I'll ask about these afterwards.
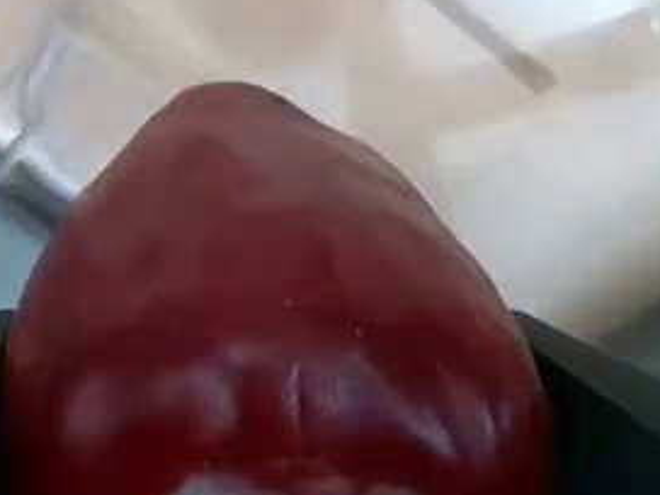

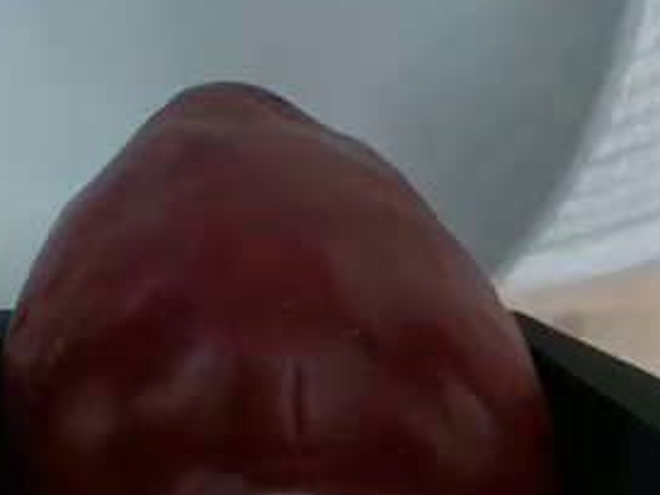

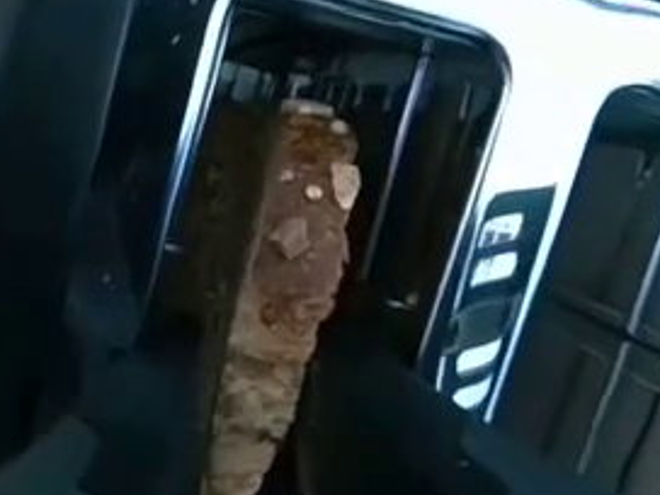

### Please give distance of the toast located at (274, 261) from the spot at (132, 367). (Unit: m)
0.021

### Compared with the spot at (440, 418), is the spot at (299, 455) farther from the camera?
Yes

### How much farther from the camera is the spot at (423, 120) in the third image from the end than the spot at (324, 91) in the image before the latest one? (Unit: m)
0.037

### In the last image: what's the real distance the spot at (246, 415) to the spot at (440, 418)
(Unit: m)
0.028

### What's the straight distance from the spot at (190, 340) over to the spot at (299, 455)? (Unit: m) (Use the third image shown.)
0.024

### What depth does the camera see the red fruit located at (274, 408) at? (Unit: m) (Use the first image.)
0.072

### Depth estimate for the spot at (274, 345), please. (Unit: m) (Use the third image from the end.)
0.073

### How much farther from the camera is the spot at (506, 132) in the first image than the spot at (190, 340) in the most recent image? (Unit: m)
0.108

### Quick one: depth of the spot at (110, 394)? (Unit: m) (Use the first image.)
0.073

